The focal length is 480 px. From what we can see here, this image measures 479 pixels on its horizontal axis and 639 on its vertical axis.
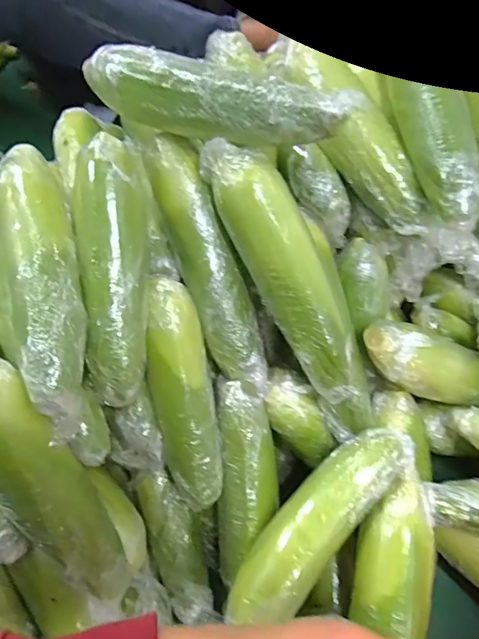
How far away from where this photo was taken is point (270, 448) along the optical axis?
42.4 centimetres

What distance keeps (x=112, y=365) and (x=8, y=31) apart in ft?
2.058

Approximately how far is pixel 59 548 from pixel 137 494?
0.119 m

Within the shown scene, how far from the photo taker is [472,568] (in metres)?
0.432

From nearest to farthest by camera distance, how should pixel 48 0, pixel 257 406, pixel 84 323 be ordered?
pixel 84 323 → pixel 257 406 → pixel 48 0

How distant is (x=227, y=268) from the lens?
396 mm

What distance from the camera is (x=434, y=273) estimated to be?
555mm

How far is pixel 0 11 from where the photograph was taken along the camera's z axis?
2.183 ft

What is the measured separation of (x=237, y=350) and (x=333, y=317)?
8.4 cm

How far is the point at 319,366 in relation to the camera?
38.6 centimetres

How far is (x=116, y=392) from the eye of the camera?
36.2 cm

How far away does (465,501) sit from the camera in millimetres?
400

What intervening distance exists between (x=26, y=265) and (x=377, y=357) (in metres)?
0.289

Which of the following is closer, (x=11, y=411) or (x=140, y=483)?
(x=11, y=411)

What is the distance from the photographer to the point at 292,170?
43.1 cm

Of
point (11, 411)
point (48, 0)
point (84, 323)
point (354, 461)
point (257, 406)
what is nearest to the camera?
point (11, 411)

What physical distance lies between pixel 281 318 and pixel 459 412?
0.698 ft

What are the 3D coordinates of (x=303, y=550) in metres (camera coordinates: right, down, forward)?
(0.049, 0.178, 0.369)

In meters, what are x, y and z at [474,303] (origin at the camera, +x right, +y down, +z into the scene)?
(0.262, -0.018, 0.532)

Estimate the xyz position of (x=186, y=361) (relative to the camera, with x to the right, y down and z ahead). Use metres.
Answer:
(-0.044, 0.035, 0.397)

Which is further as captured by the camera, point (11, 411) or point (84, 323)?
point (84, 323)

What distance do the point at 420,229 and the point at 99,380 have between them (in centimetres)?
29.3
